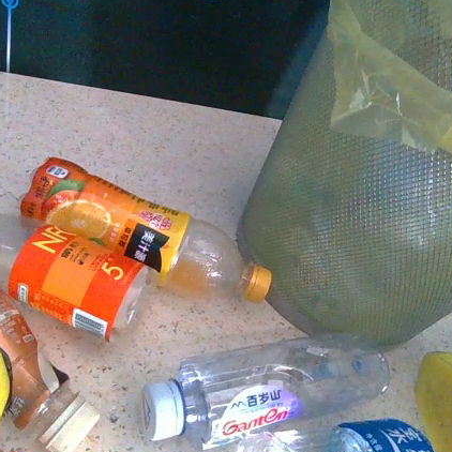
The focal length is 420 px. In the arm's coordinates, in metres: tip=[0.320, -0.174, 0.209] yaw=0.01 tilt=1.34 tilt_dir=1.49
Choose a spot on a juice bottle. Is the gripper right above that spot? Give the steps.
Juice bottle: at (198, 261)
Spot straight below the gripper: below the picture
Offset right in the picture: about 0.043 m
Offset up in the picture: about 0.174 m
Picture right, in the arm's axes = (cos(yaw), sin(yaw)) = (cos(0.01), sin(0.01)) = (1.000, 0.010)
Picture up, in the arm's axes = (-sin(yaw), cos(yaw)) = (-0.010, 1.000)
Move = offset right * picture right + offset up * picture up = 0.043 * (1.000, 0.010) + 0.174 * (-0.010, 1.000) = (0.041, 0.174) m
New position = tip + move = (0.320, -0.174) + (0.041, 0.174) = (0.361, 0.000) m
Distance to move = sqrt(0.041^2 + 0.174^2) = 0.179 m
Lined up (within 0.02 m)? 0.179 >= 0.02, so no
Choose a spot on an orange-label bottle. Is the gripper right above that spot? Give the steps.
Orange-label bottle: at (65, 275)
Spot straight below the gripper: below the picture
Offset right in the picture: about -0.047 m
Offset up in the picture: about 0.128 m
Picture right, in the arm's axes = (cos(yaw), sin(yaw)) = (cos(0.01), sin(0.01)) = (1.000, 0.010)
Picture up, in the arm's axes = (-sin(yaw), cos(yaw)) = (-0.010, 1.000)
Move = offset right * picture right + offset up * picture up = -0.047 * (1.000, 0.010) + 0.128 * (-0.010, 1.000) = (-0.048, 0.128) m
New position = tip + move = (0.320, -0.174) + (-0.048, 0.128) = (0.272, -0.046) m
Distance to move = sqrt((-0.048)^2 + 0.128^2) = 0.137 m
Lined up (within 0.02 m)? 0.137 >= 0.02, so no
